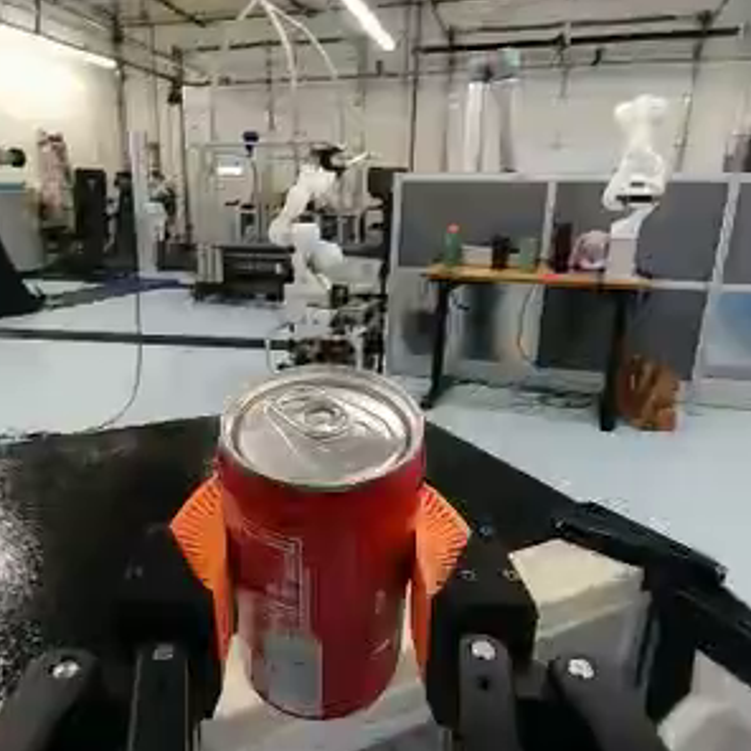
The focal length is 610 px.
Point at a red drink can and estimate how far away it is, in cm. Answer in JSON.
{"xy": [320, 617], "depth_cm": 17.5}
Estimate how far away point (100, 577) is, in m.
0.406
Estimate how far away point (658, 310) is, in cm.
332.2
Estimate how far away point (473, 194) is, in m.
3.403
